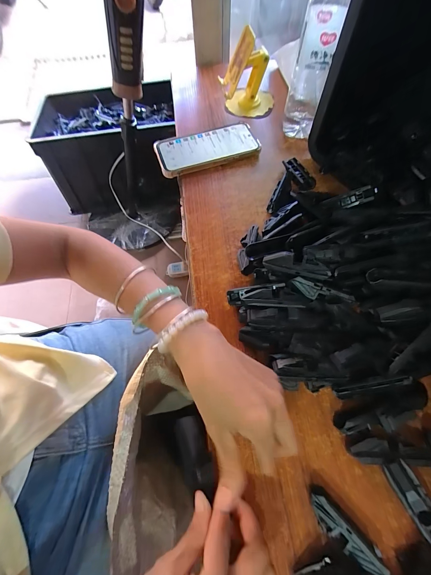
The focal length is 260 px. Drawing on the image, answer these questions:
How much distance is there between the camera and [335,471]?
24.8 cm

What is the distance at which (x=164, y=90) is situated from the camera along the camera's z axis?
3.385ft

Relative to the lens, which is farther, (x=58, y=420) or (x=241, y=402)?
(x=58, y=420)

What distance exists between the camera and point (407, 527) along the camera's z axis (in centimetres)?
22.9

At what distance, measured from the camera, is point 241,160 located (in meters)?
0.431

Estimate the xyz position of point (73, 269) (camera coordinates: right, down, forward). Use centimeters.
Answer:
(-14.9, -1.9, 27.5)

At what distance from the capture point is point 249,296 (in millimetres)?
288

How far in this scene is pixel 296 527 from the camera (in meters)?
0.230

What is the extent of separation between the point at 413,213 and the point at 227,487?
1.143ft

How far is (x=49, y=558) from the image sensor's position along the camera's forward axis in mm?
288

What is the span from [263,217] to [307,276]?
0.453 feet

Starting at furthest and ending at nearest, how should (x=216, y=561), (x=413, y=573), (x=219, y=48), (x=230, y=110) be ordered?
(x=219, y=48) > (x=230, y=110) > (x=413, y=573) > (x=216, y=561)

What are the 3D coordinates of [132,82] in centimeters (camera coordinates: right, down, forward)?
(-19.4, -47.8, 61.0)

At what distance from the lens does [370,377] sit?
260mm

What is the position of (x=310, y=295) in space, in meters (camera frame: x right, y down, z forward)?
(0.105, 0.009, 0.292)

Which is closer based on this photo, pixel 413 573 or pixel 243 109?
pixel 413 573

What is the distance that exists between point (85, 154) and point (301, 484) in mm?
1041

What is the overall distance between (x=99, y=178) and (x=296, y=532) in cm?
109.8

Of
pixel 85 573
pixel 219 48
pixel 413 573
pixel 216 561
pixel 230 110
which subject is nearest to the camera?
pixel 216 561

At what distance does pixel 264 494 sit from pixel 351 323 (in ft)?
0.612

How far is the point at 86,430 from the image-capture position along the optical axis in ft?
1.127

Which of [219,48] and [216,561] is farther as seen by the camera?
[219,48]

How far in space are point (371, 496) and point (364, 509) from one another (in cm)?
1.3
